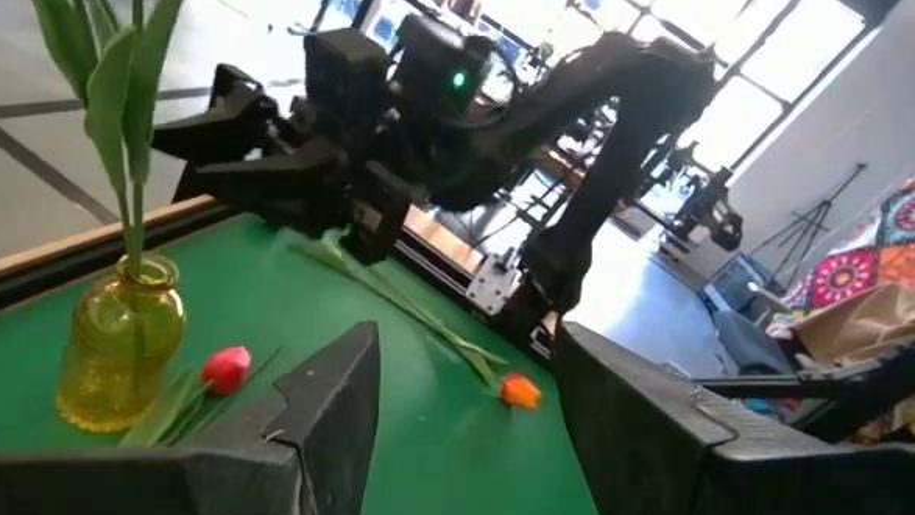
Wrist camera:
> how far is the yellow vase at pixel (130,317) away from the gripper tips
Approx. 27 cm.
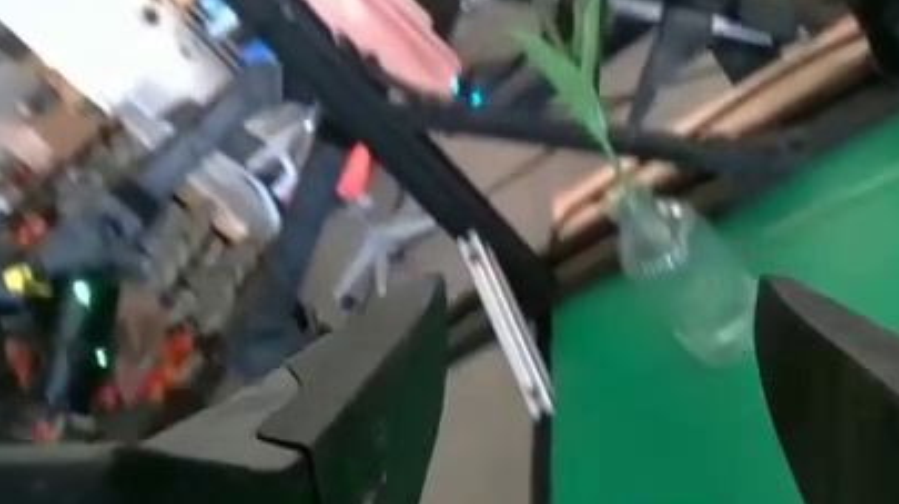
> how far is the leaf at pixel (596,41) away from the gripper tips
Approx. 27 cm.
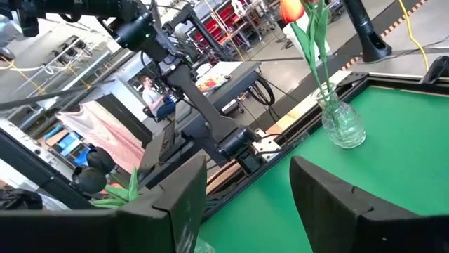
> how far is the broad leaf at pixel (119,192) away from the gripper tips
Approx. 34 cm.
